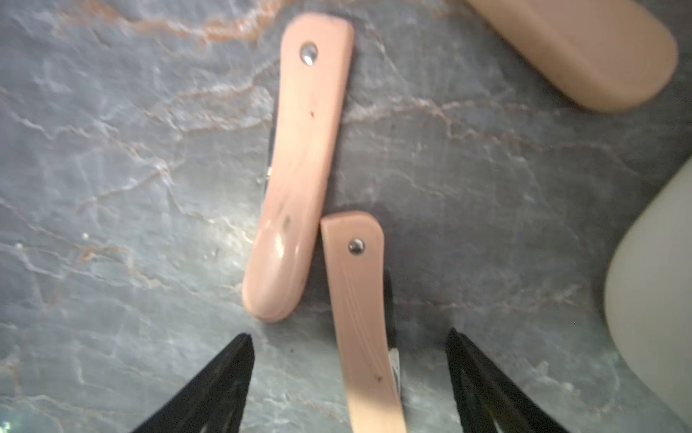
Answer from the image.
[request] From where this photo was taken, how far away is pixel (595, 230)?
[reply] Around 8.4 cm.
[request] Depth estimate for pixel (121, 65), please.
[reply] Around 8.6 cm.
[request] What is the depth value of pixel (518, 20)?
[reply] Around 6.7 cm.
[request] Kindly provide the distance between pixel (516, 265) and pixel (518, 20).
[reply] Around 7.2 cm.
[request] How far from the camera would you say pixel (516, 265) is?
[reply] Around 8.8 cm.
[request] What's the z-distance of pixel (57, 405) from the camera?
[reply] Around 12.1 cm.
